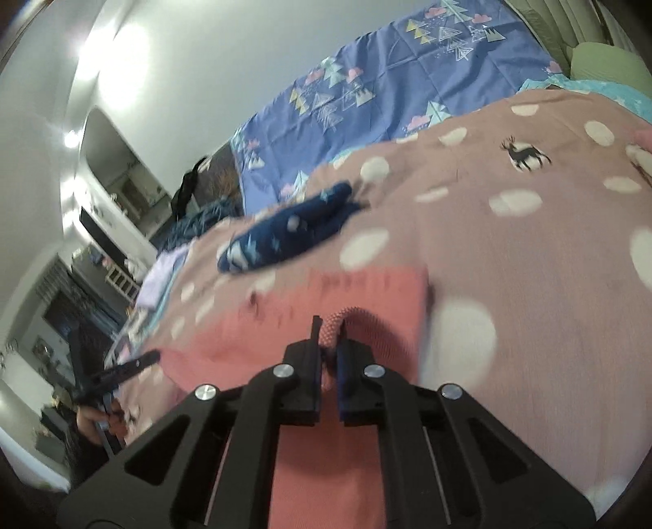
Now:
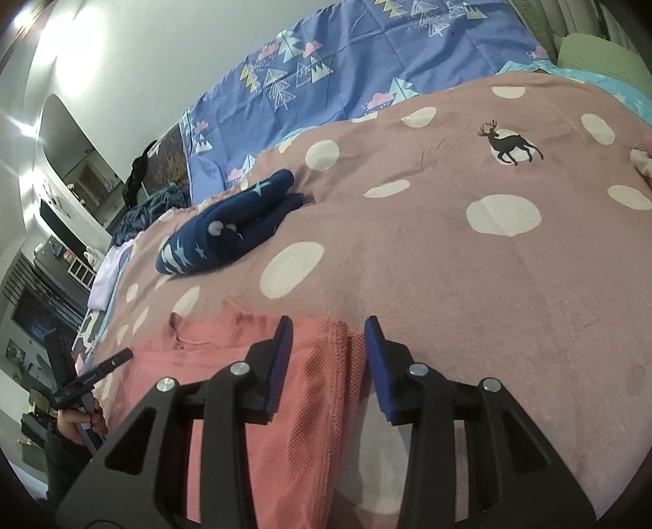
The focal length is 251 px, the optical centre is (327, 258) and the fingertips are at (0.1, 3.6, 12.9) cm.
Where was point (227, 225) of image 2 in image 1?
[302, 222]
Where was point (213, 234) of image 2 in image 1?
[290, 229]
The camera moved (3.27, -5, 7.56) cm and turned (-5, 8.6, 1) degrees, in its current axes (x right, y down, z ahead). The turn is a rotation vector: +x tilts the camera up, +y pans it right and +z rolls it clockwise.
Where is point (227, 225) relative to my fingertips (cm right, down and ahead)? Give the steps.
Same point in image 1: (302, 222)
Lens distortion: too large to triangulate
Depth ≈ 33.1 cm
Right of the camera ≈ -14.0 cm
Down from the camera ≈ -4.6 cm
Offset = (right, down, depth) - fingertips = (-14.0, -4.6, 33.1) - (0.1, 3.6, 12.9) = (-14.1, -8.2, 20.2) cm
Between the fingers? no
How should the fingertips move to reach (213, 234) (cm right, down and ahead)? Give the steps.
Same point in image 1: (290, 229)
Lens distortion: too large to triangulate
Depth ≈ 31.5 cm
Right of the camera ≈ -15.4 cm
Down from the camera ≈ -3.3 cm
Offset = (right, down, depth) - fingertips = (-15.4, -3.3, 31.5) - (0.1, 3.6, 12.9) = (-15.5, -6.9, 18.6) cm
Between the fingers? no
